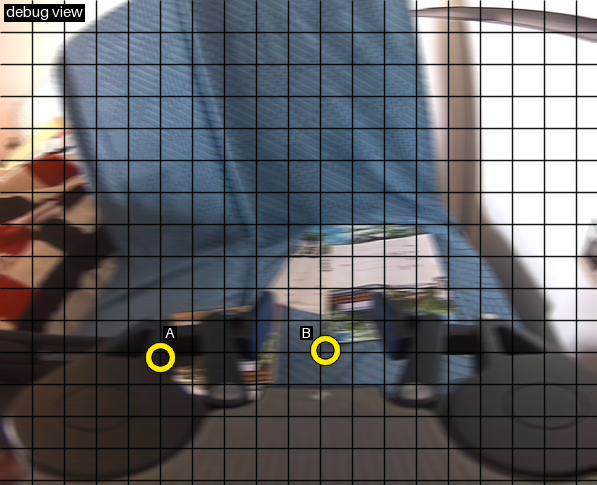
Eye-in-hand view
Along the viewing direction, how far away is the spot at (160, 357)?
~7.0 cm.
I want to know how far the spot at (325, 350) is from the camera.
~41.1 cm.
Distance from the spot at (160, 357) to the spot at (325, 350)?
~36.7 cm.
